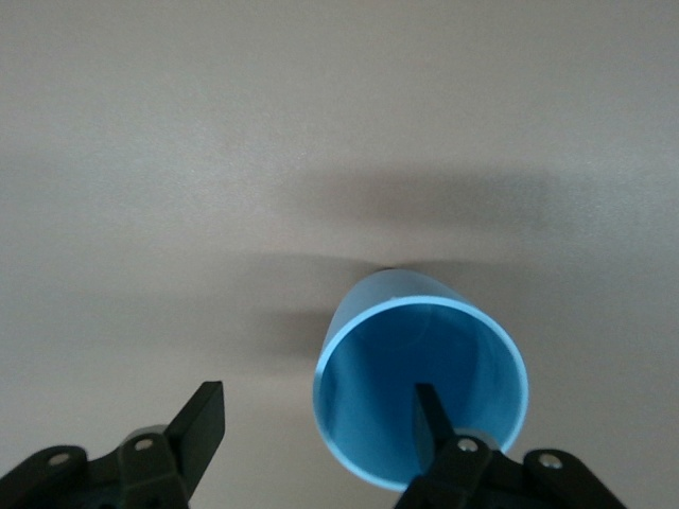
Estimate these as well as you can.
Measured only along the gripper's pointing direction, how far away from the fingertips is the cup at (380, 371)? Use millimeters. approximately 58 mm
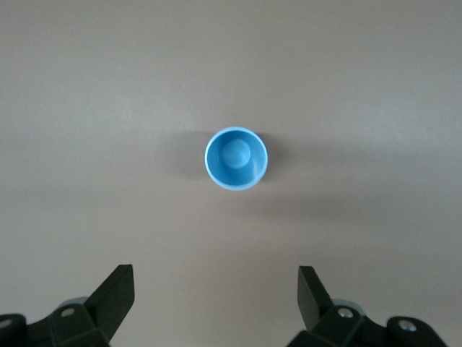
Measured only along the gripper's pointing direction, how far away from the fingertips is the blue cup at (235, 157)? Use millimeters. approximately 286 mm
